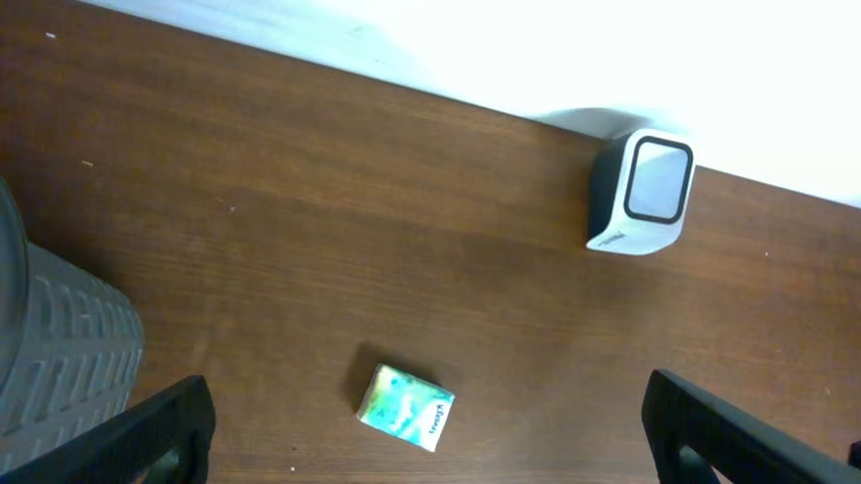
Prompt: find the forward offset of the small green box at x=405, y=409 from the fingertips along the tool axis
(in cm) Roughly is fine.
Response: 21 centimeters

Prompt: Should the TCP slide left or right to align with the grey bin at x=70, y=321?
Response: left

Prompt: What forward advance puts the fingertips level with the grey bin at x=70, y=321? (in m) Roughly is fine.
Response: 0.11 meters

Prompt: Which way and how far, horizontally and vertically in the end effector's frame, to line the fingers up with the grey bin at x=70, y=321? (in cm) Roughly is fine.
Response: left: 18 centimeters; down: 6 centimeters

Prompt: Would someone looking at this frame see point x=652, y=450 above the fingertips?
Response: no

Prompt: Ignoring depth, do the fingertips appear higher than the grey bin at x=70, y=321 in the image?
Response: no

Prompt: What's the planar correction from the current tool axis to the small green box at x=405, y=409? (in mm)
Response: left: 23 millimeters; down: 231 millimeters

